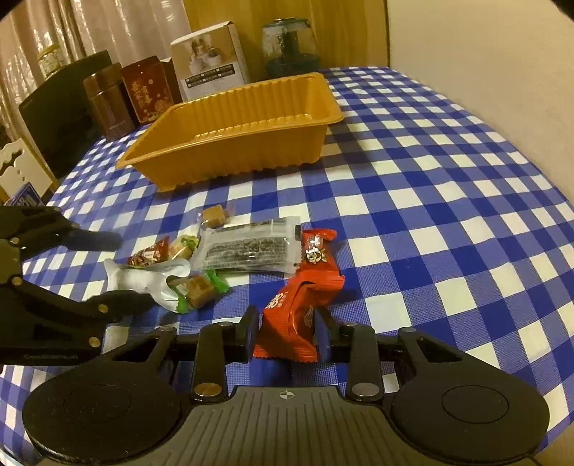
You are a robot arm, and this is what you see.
Relative to the camera, the smaller red packet near 318,247 sits at a depth of 19.7 centimetres.
Measured from the camera, the farther of the checked tablecloth near 448,200 and the orange tray near 229,143 is the orange tray.
Ranking the spot at 135,215 and the spot at 113,184 by depth, the farther comes out as the spot at 113,184.
A straight line from the smaller red packet near 318,247 to the orange tray near 229,143 would be 15.6 centimetres long.
Seen from the camera, the spot at 198,225 lies at a depth of 26.6 centimetres.
From the viewpoint of this photo, the spot at 238,269 is 21.0 centimetres away.
Of the spot at 334,180 and the spot at 445,231, the one with the larger depth is the spot at 334,180.
Seen from the camera, the spot at 367,356 lies at a depth of 7.2 centimetres.
